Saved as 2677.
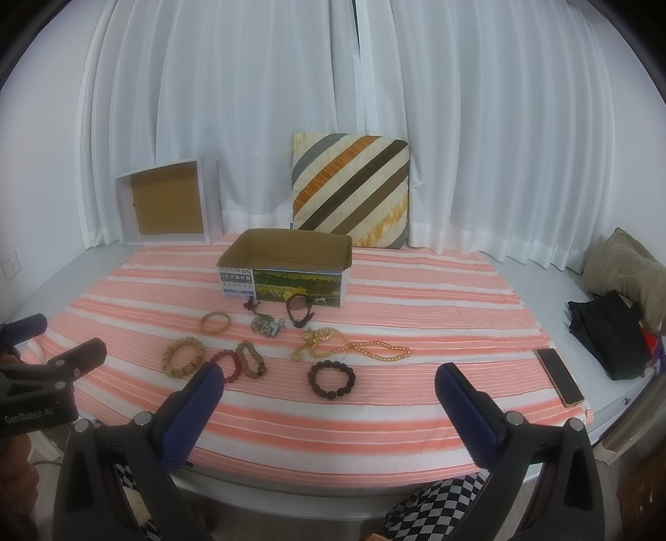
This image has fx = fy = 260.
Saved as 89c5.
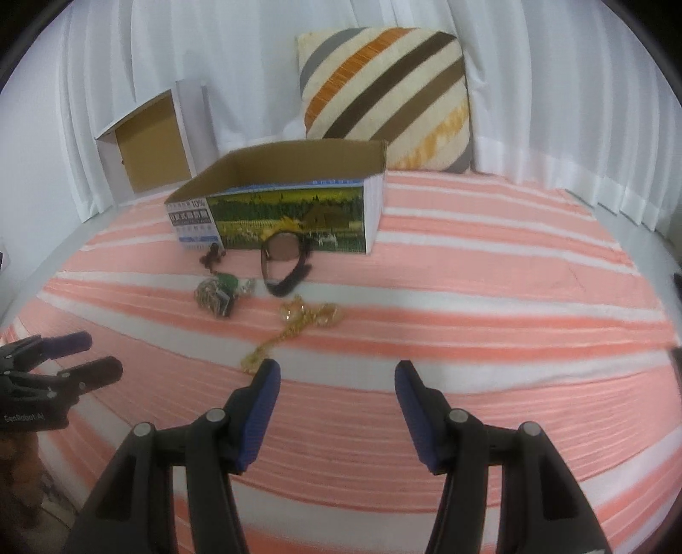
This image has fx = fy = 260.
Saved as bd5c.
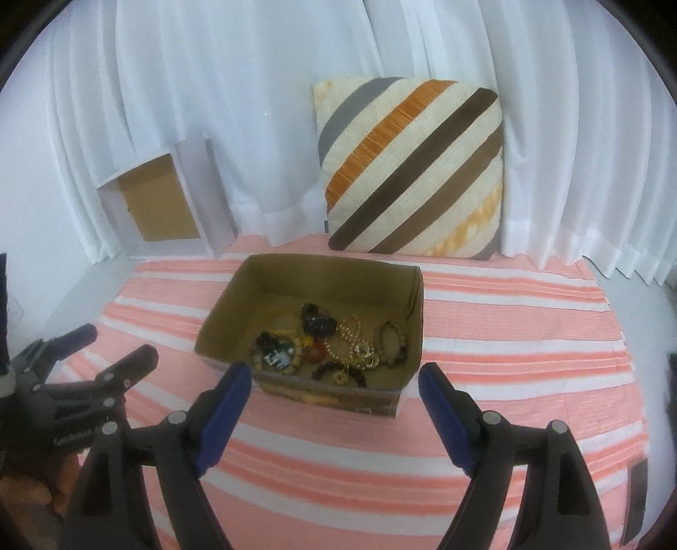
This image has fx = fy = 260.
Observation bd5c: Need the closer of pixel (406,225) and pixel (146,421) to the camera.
Pixel (146,421).
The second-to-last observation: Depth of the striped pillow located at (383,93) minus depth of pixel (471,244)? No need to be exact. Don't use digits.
Thirteen centimetres.
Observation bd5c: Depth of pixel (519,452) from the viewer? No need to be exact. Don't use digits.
Six centimetres.
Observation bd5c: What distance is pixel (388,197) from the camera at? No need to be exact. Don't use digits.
Forty-six centimetres.
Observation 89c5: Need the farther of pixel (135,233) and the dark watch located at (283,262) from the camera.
Pixel (135,233).
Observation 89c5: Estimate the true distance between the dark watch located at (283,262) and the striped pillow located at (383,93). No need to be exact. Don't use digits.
Forty-three centimetres.
